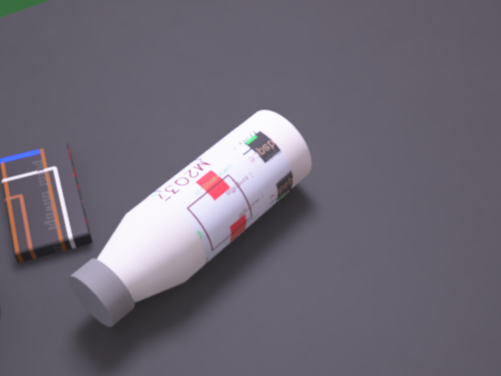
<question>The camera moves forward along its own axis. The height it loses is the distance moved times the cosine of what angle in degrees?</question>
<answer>42</answer>
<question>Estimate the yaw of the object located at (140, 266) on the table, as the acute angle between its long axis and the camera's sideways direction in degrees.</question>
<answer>47</answer>
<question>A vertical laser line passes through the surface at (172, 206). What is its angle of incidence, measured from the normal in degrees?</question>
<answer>7</answer>
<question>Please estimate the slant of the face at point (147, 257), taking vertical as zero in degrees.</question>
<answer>49</answer>
